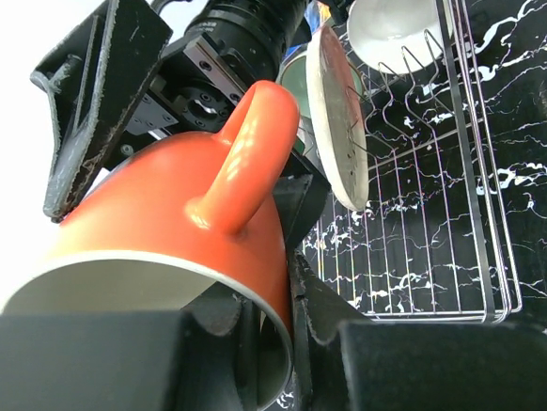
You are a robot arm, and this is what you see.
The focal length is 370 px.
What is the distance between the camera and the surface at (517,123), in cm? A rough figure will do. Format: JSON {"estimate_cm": 37}
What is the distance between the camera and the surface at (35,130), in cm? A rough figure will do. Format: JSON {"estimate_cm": 60}
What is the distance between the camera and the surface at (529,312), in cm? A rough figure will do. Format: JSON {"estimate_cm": 33}
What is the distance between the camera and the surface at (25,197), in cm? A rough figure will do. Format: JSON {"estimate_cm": 58}
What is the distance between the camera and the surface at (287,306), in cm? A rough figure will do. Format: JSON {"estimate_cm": 10}
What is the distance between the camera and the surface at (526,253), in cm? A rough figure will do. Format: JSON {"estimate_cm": 34}
